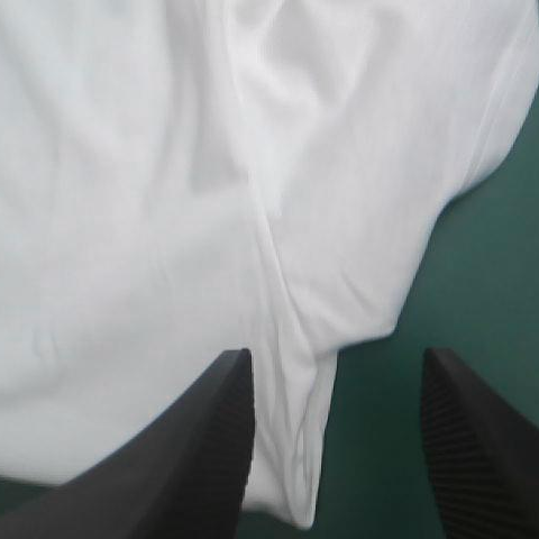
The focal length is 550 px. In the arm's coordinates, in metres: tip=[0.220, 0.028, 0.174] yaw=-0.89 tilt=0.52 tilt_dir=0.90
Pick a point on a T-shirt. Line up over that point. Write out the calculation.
T-shirt: pixel (207, 176)
Where the gripper would land: (358, 359)
Error right in the image: about -0.066 m
Error up in the image: about 0.076 m
Image right, in the arm's axes = (cos(yaw), sin(yaw)) = (cos(-0.89), sin(-0.89)) = (0.629, -0.777)
Image up, in the arm's axes = (-sin(yaw), cos(yaw)) = (0.777, 0.629)
Move = error right * image right + error up * image up = -0.066 * (0.629, -0.777) + 0.076 * (0.777, 0.629) = (0.018, 0.099) m
New position = tip + move = (0.220, 0.028) + (0.018, 0.099) = (0.238, 0.127) m
Distance to move = sqrt(0.018^2 + 0.099^2) = 0.101 m
Lined up to begin with (within 0.02 m)? 0.101 >= 0.02, so no
